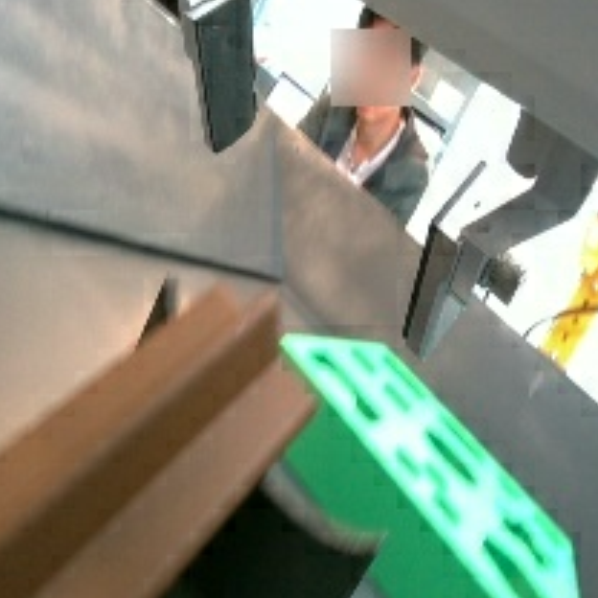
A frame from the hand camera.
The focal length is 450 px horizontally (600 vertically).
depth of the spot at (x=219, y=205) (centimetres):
53.0
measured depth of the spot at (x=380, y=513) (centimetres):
27.6
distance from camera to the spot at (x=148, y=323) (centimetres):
19.8
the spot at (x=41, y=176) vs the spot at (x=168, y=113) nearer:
spot at (x=41, y=176)
